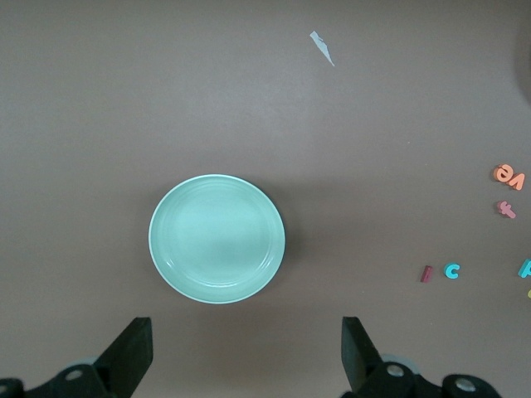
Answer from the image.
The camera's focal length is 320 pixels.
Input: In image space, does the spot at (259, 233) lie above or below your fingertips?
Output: Above.
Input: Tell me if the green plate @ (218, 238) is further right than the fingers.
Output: No.
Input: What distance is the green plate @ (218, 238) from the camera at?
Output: 19.3 in.
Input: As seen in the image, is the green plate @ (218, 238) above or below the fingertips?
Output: Above.
